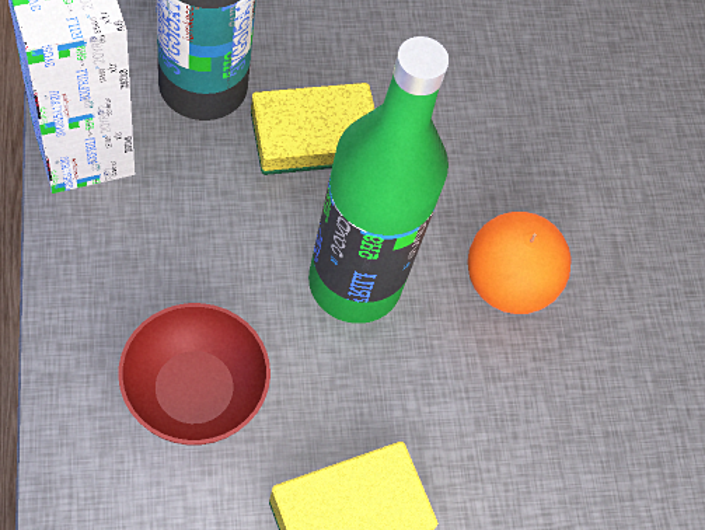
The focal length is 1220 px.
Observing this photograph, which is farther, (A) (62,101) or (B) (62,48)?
(A) (62,101)

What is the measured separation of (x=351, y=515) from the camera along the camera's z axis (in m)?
0.852

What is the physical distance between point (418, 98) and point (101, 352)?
1.133ft

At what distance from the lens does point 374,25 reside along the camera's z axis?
3.575 feet

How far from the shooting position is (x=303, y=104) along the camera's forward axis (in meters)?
1.008

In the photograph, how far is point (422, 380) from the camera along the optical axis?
0.944 m

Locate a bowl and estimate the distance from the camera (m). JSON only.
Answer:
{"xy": [194, 373], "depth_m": 0.918}

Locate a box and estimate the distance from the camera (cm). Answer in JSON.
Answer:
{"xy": [73, 66], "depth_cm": 83.5}

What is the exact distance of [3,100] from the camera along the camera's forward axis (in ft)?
6.506

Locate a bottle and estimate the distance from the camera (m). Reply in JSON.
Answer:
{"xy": [381, 192], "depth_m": 0.785}

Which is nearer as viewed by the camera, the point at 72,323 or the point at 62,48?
the point at 62,48

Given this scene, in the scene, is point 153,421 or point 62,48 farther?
point 153,421

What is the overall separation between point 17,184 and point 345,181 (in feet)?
4.070

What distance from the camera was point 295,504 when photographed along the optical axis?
85.0 cm

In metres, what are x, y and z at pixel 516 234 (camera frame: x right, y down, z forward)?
(0.125, -0.023, 0.928)

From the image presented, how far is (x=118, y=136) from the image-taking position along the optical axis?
36.70 inches

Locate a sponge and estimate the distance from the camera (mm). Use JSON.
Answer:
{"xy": [352, 512], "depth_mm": 853}

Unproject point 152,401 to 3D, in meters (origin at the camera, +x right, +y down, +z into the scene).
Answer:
(-0.148, 0.101, 0.901)

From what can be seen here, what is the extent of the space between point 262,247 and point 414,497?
24.1 centimetres

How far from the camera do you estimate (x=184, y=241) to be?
97.0cm

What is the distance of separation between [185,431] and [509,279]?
26.7 cm
